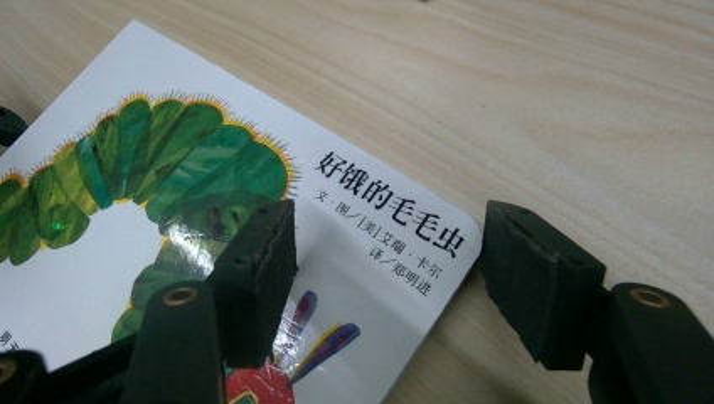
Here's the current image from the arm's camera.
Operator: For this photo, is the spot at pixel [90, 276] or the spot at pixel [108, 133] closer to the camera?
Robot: the spot at pixel [90, 276]
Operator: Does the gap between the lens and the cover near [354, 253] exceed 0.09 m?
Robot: yes
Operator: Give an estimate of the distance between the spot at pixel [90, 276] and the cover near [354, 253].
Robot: 0.095 m
